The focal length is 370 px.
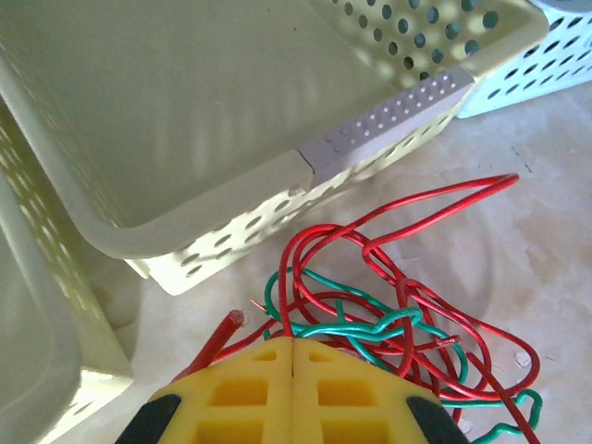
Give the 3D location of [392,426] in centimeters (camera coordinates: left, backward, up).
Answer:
(-1.6, -5.7, -3.2)

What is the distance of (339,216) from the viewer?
199mm

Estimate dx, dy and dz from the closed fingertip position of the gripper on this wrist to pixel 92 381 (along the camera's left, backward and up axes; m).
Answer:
(0.061, -0.016, -0.013)

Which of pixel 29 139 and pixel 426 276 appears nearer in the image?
pixel 29 139

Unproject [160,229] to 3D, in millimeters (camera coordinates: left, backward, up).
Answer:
(34, -97, -1)

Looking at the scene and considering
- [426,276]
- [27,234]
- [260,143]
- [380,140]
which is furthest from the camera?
[260,143]

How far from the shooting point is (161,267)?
128mm

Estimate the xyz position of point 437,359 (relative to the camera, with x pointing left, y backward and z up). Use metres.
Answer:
(-0.069, -0.171, -0.063)

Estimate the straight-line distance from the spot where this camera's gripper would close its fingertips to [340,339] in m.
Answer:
0.076

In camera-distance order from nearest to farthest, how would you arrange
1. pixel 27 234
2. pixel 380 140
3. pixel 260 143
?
pixel 27 234 < pixel 380 140 < pixel 260 143

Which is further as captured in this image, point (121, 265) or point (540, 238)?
point (540, 238)

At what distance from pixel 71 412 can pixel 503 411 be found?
0.177 m

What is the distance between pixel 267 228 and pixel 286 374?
10.0cm

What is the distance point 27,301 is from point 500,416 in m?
0.218

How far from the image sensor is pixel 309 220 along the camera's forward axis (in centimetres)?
19.6

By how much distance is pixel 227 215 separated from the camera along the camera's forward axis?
100 mm

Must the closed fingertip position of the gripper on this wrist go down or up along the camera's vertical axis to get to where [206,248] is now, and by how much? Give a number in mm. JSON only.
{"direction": "up", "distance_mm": 25}

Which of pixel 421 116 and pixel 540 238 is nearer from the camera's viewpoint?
pixel 421 116

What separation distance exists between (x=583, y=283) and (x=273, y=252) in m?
0.169

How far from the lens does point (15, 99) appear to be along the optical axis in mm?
111

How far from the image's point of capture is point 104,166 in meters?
0.194

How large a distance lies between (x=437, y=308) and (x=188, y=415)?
0.473 feet

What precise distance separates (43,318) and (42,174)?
13.5 cm

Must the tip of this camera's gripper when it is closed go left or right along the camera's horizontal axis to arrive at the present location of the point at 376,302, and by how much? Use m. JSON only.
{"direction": "right", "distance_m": 0.041}

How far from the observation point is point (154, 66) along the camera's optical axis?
230 mm

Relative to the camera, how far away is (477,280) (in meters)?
0.191

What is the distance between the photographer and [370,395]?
69 millimetres
